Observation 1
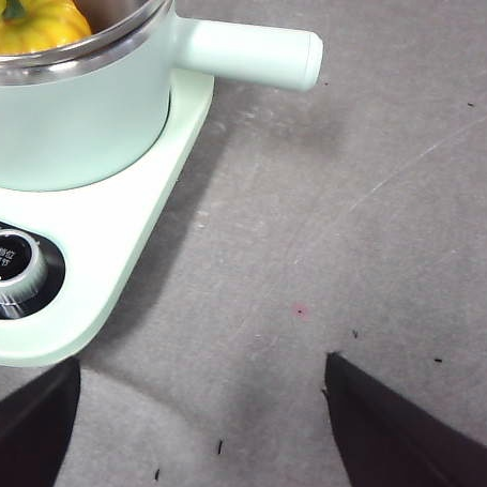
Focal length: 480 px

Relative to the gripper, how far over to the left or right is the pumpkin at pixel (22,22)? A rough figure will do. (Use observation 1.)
left by 10 centimeters

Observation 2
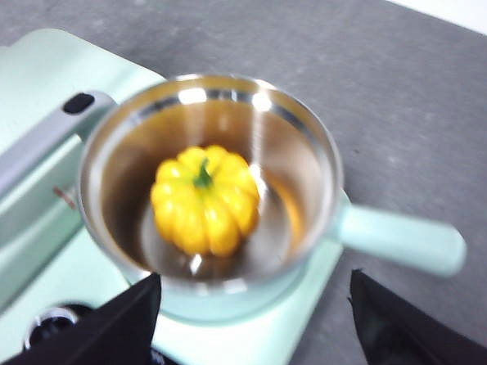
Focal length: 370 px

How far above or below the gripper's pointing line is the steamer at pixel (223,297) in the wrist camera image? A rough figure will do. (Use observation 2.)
down by 5 centimeters

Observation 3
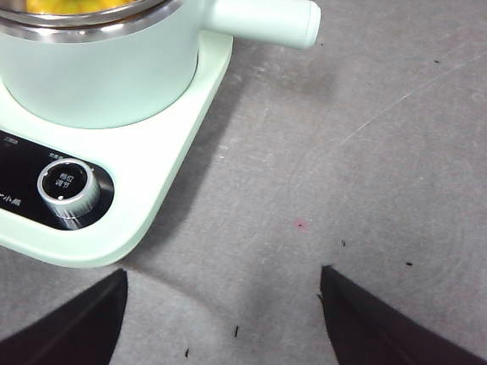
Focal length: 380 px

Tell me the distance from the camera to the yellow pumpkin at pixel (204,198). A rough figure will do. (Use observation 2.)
about 25 centimeters

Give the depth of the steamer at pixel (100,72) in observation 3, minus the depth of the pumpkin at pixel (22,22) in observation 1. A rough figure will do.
-4 centimeters

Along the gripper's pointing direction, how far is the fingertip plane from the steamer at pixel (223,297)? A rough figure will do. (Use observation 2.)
about 5 centimeters

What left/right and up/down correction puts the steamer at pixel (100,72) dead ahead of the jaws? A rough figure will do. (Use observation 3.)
left by 8 centimeters and up by 5 centimeters

